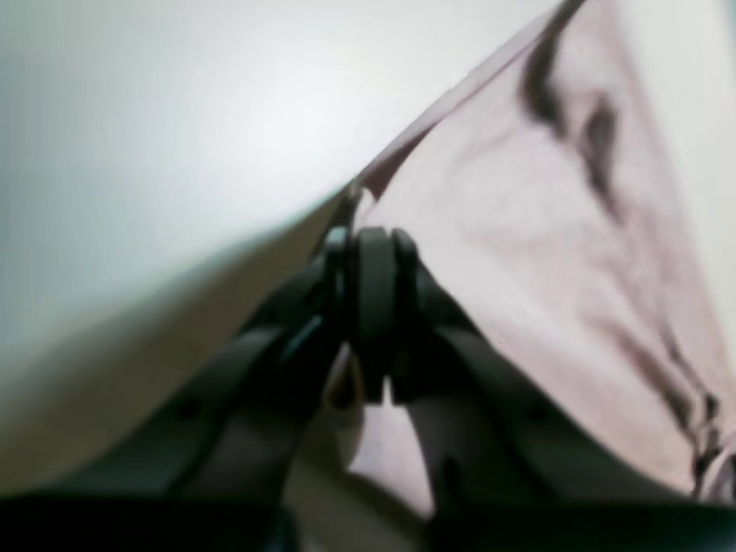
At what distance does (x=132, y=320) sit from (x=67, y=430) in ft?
0.13

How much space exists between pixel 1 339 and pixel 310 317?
10.7 cm

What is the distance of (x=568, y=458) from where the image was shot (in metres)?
0.06

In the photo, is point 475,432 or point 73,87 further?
point 73,87

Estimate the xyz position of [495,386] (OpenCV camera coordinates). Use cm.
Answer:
(2.1, 1.8, 6.9)

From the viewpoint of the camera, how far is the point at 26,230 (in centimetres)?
12.7

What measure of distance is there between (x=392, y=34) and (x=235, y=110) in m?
0.09

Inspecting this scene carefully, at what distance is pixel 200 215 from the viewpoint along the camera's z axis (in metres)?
0.15

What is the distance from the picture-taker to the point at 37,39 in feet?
0.42

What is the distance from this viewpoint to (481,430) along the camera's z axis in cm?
6.6

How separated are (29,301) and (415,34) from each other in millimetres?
199

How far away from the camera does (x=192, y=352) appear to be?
0.507 ft

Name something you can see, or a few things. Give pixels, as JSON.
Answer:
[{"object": "t-shirt", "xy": [537, 252]}]

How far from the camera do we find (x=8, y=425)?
12.6cm

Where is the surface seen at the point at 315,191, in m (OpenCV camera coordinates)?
(-0.023, -0.037, 0.180)

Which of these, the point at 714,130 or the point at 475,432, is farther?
the point at 714,130

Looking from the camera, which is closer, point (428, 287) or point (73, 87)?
point (428, 287)

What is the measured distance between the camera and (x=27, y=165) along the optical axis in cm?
12.7
